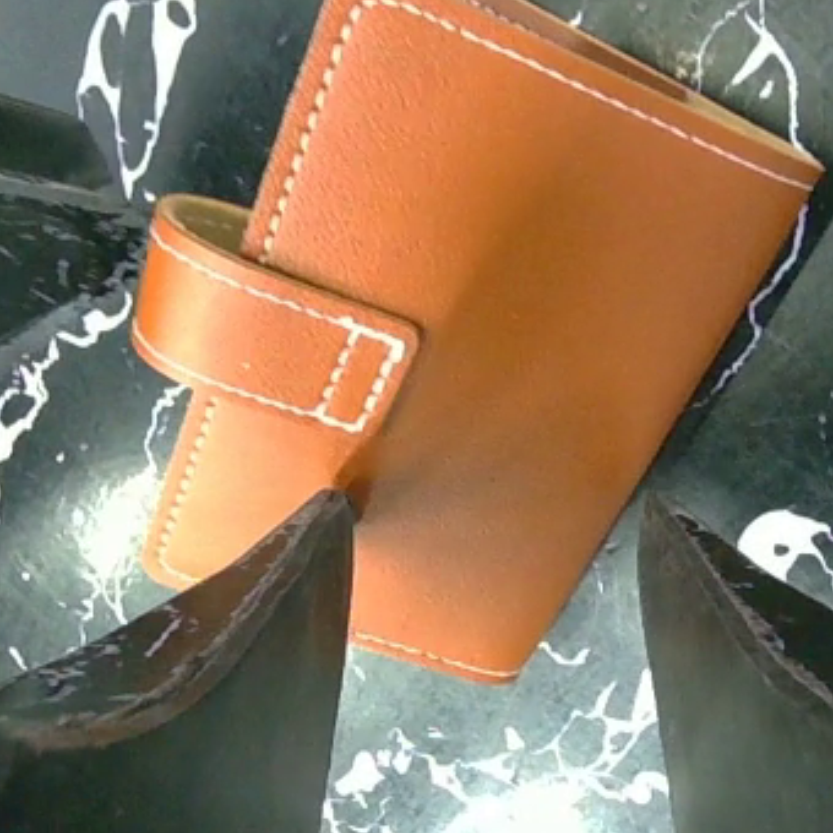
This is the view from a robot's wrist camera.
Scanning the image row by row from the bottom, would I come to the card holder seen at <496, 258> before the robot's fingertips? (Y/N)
N.
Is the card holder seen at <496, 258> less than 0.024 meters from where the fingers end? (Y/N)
N.
